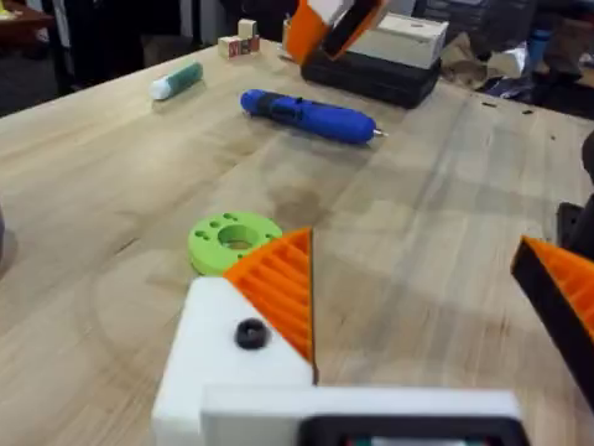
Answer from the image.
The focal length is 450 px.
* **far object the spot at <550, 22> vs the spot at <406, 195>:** the spot at <550, 22>
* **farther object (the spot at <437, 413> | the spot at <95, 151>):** the spot at <95, 151>
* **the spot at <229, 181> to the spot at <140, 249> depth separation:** 11.4 centimeters
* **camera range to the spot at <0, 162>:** 52.0 centimeters
